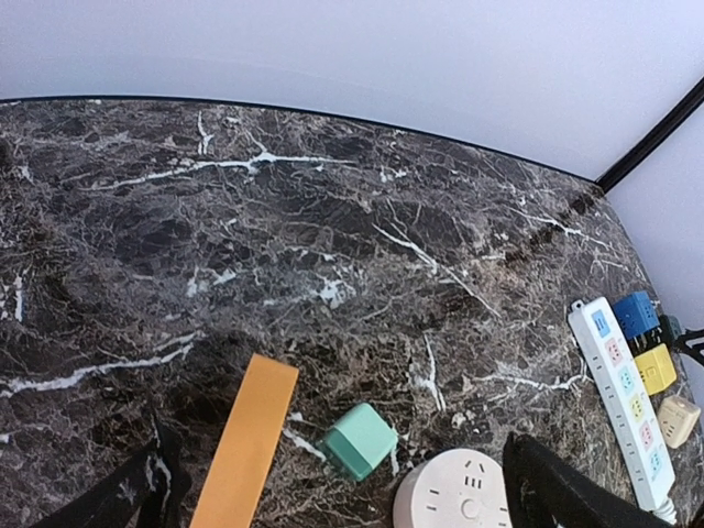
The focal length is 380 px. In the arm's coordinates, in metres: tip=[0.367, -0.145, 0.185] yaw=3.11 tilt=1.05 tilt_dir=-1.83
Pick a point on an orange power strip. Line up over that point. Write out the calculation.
Orange power strip: pixel (248, 440)
Where the gripper would land: (270, 474)
Error right in the picture ≈ -0.014 m
Error up in the picture ≈ 0.020 m
Picture right, in the arm's axes = (cos(yaw), sin(yaw)) = (cos(3.11), sin(3.11)) = (-1.000, 0.032)
Picture up, in the arm's axes = (-sin(yaw), cos(yaw)) = (-0.032, -1.000)
Move = error right · picture right + error up · picture up = -0.014 · (-1.000, 0.032) + 0.020 · (-0.032, -1.000) = (0.013, -0.020) m
New position = tip + move = (0.367, -0.145) + (0.013, -0.020) = (0.380, -0.165) m
Distance to move = √(0.013² + (-0.020)²) = 0.024 m
Lined up before moving (within 0.02 m)? 0.024 ≥ 0.02, so no
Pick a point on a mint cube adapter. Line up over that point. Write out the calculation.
Mint cube adapter: pixel (361, 440)
Where the gripper would land: (270, 474)
Error right in the picture ≈ 0.066 m
Error up in the picture ≈ 0.027 m
Picture right, in the arm's axes = (cos(yaw), sin(yaw)) = (cos(3.11), sin(3.11)) = (-1.000, 0.032)
Picture up, in the arm's axes = (-sin(yaw), cos(yaw)) = (-0.032, -1.000)
Move = error right · picture right + error up · picture up = 0.066 · (-1.000, 0.032) + 0.027 · (-0.032, -1.000) = (-0.067, -0.025) m
New position = tip + move = (0.367, -0.145) + (-0.067, -0.025) = (0.300, -0.170) m
Distance to move = √((-0.067)² + (-0.025)²) = 0.072 m
Lined up before moving (within 0.02 m)? 0.072 ≥ 0.02, so no
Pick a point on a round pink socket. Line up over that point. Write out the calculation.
Round pink socket: pixel (468, 497)
Where the gripper would land: (270, 474)
Error right in the picture ≈ 0.149 m
Error up in the picture ≈ -0.020 m
Picture right, in the arm's axes = (cos(yaw), sin(yaw)) = (cos(3.11), sin(3.11)) = (-1.000, 0.032)
Picture up, in the arm's axes = (-sin(yaw), cos(yaw)) = (-0.032, -1.000)
Move = error right · picture right + error up · picture up = 0.149 · (-1.000, 0.032) + (-0.020) · (-0.032, -1.000) = (-0.148, 0.025) m
New position = tip + move = (0.367, -0.145) + (-0.148, 0.025) = (0.219, -0.120) m
Distance to move = √((-0.148)² + 0.025²) = 0.150 m
Lined up before moving (within 0.02 m)? 0.150 ≥ 0.02, so no
